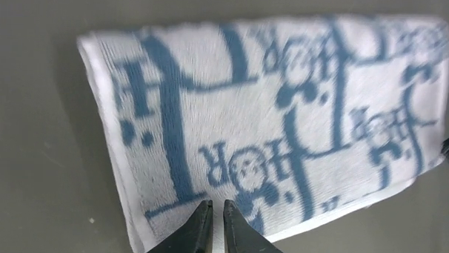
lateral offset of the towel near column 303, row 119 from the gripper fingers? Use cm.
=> Right by 5.2 cm
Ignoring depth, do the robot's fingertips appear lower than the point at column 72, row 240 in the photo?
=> No
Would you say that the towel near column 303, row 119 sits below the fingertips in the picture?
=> No
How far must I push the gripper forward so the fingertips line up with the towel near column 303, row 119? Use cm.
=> 5.6 cm
